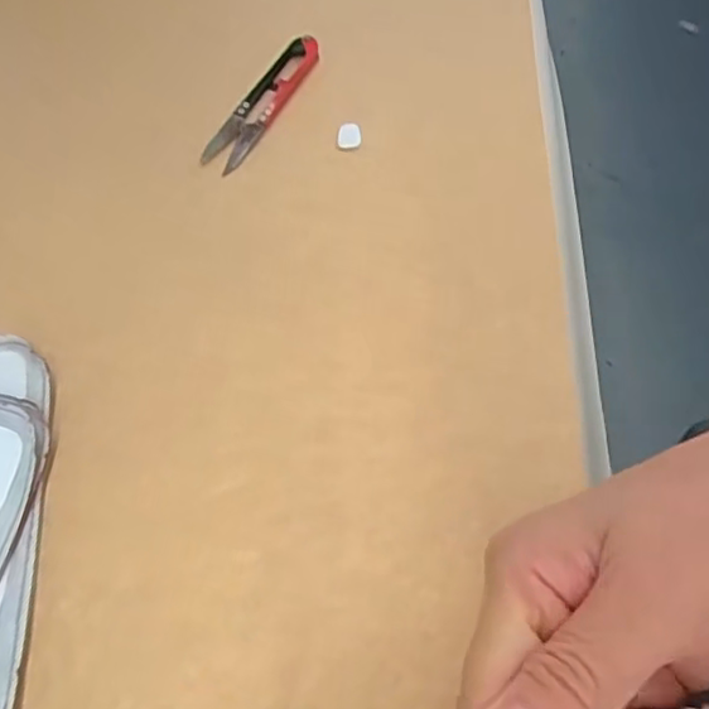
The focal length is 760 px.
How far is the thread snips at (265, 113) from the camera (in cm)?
44.1
